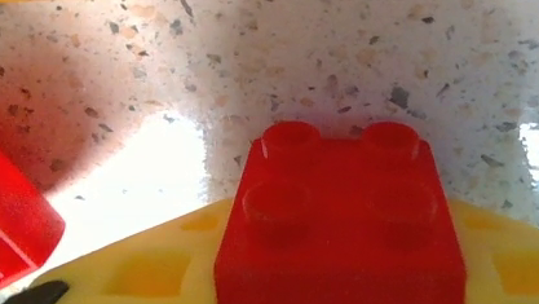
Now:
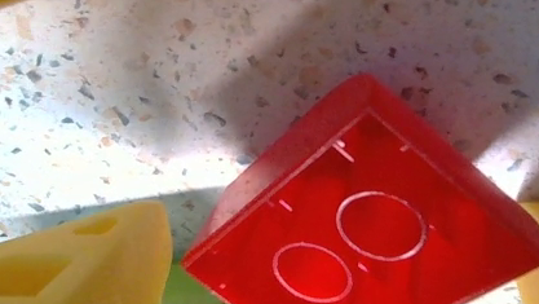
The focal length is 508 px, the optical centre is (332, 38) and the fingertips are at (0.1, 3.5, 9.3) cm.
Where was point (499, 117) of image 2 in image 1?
[89, 144]
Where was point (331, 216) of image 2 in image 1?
out of view
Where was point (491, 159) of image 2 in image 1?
[84, 180]
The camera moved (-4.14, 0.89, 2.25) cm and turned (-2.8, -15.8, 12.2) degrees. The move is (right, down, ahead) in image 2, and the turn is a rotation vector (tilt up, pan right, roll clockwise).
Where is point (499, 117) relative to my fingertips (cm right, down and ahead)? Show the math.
Match in image 1: (89, 144)
Lens distortion: small
Without the rotation = (89, 144) rotated by (2.8, 15.8, -12.2) degrees = (267, 141)
Shift in x = 267 − 499 = -232 px
Pixels from centre = 267 − 332 = -65 px
Depth = (focal length × move right − pixels from centre × move ahead) ÷ shift = (508 × (-4.14) − (-65) × 2.25) ÷ (-232) = (-2103.12 − (-146.25)) ÷ (-232) = -1956.87 ÷ (-232) = 8.4 cm
Right of the camera = (x − centre x) × depth ÷ focal length = (499 − 332) × 8.4 ÷ 508 = 2.8 cm
Down from the camera = (y − centre y) × depth ÷ focal length = (117 − 38) × 8.4 ÷ 508 = 1.3 cm
Offset = (right, down, depth) − fingertips = (2.8, 1.3, 8.4) − (0.1, 3.5, 9.3) = (2.7, -2.2, -0.9) cm
Between the fingers? no
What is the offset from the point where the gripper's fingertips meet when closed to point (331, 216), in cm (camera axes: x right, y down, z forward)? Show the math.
Match in image 1: out of view, so can't triangulate
Depth by eye ≈ 7.4 cm
Right of the camera = (x − centre x) × depth ÷ focal length = (331 − 332) × 7.4 ÷ 508 = 0.0 cm
Down from the camera = (y − centre y) × depth ÷ focal length = (216 − 38) × 7.4 ÷ 508 = 2.6 cm
Offset = (right, down, depth) − fingertips = (0.0, 2.6, 7.4) − (0.1, 3.5, 9.3) = (-0.1, -0.9, -1.9) cm
Between the fingers? maybe
